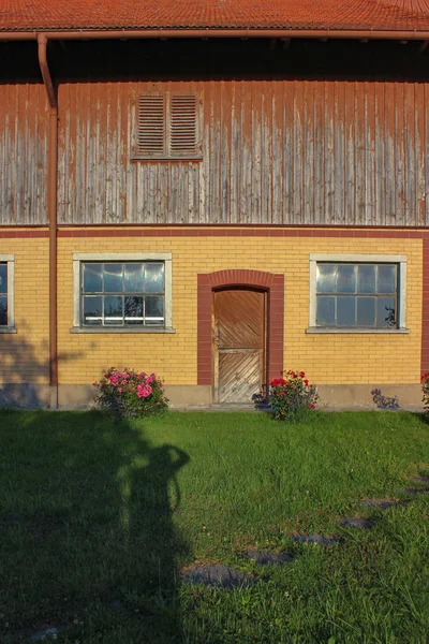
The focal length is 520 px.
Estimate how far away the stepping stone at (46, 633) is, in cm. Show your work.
Edge pixels: (30, 637), (58, 631)
Physical size ~ 15.3 cm
Size in pixels = sqrt((58 - 30)**2 + (637 - 631)**2) = 29 px
Distance from the camera = focal length * physical size / size in pixels = 520 * 15.3 / 29 = 274.3 cm
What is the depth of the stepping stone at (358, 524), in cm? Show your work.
Edge pixels: (341, 522), (372, 524)
Physical size ~ 25.7 cm
Size in pixels = sqrt((372 - 341)**2 + (524 - 522)**2) = 31 px
Distance from the camera = focal length * physical size / size in pixels = 520 * 25.7 / 31 = 431.1 cm
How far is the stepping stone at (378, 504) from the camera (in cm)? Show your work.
Edge pixels: (362, 504), (396, 504)
Physical size ~ 31.7 cm
Size in pixels = 396 - 362 = 34 px
Distance from the camera = focal length * physical size / size in pixels = 520 * 31.7 / 34 = 484.8 cm
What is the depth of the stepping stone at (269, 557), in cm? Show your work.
Edge pixels: (246, 556), (292, 558)
Physical size ~ 32.2 cm
Size in pixels = sqrt((292 - 246)**2 + (558 - 556)**2) = 46 px
Distance from the camera = focal length * physical size / size in pixels = 520 * 32.2 / 46 = 364.0 cm
